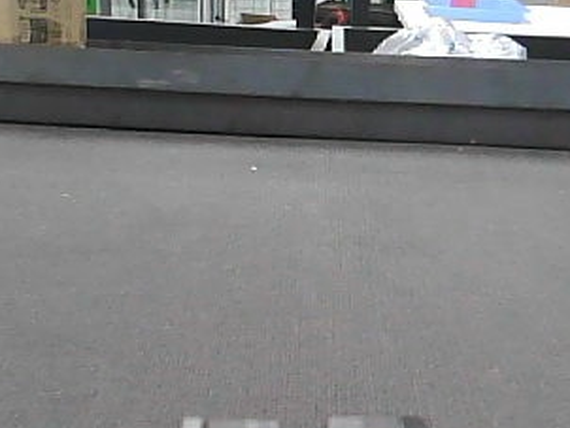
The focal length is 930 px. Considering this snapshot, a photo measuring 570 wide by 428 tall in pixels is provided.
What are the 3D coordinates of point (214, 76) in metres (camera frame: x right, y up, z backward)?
(-0.072, 0.139, -0.947)

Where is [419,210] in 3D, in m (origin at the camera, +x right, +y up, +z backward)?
(0.106, 0.003, -0.733)

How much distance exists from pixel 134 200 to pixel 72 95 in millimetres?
279

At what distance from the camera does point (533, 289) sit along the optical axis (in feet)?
1.93

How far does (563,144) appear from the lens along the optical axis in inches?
37.87

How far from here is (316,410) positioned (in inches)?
17.34

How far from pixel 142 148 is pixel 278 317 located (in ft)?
1.33

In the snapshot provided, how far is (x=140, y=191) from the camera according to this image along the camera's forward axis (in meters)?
0.76

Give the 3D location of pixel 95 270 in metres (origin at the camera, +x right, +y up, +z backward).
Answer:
(-0.122, -0.037, -0.603)

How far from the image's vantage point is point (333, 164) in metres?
0.86

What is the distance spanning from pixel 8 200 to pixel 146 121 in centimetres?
27.7

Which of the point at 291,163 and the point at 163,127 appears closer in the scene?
the point at 291,163

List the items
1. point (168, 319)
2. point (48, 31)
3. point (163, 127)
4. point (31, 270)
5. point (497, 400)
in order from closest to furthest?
point (497, 400) < point (168, 319) < point (31, 270) < point (163, 127) < point (48, 31)

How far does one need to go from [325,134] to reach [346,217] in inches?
10.86

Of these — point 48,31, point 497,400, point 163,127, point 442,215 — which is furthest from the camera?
point 48,31

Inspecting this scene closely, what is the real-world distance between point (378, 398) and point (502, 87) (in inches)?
22.01

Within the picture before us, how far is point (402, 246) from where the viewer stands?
660mm

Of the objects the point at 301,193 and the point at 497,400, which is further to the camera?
the point at 301,193

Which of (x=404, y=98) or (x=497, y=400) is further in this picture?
(x=404, y=98)

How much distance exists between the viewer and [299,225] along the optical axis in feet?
2.28

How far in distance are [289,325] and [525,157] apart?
46.2 cm

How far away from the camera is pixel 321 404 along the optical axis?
0.45 m

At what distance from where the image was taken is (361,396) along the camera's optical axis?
454mm
